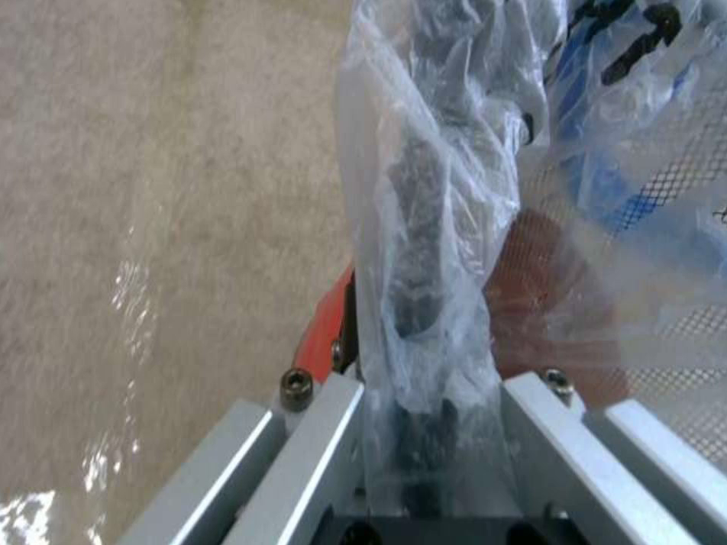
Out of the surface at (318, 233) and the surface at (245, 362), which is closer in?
the surface at (245, 362)
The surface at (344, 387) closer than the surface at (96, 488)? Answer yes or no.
yes
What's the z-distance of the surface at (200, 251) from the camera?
44.6cm
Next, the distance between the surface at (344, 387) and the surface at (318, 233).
44.9cm
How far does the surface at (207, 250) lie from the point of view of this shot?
44.9cm
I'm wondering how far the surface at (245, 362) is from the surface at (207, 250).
11.4cm
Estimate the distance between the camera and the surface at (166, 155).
47.2cm
